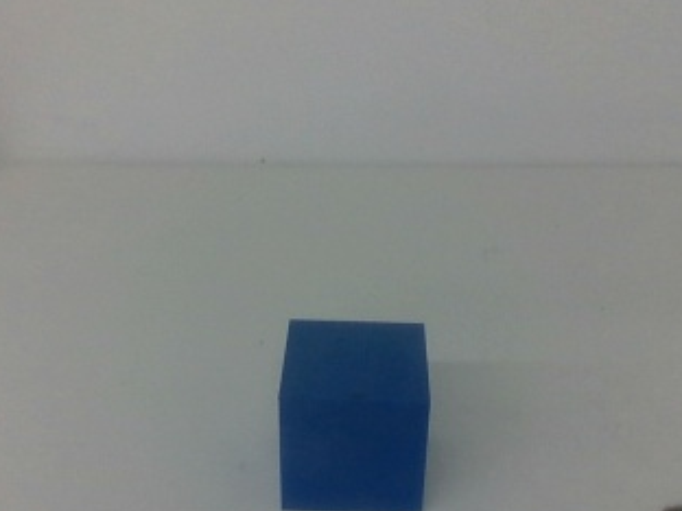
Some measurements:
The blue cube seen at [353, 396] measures 4.9 cm across.
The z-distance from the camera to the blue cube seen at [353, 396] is 32.4 cm.
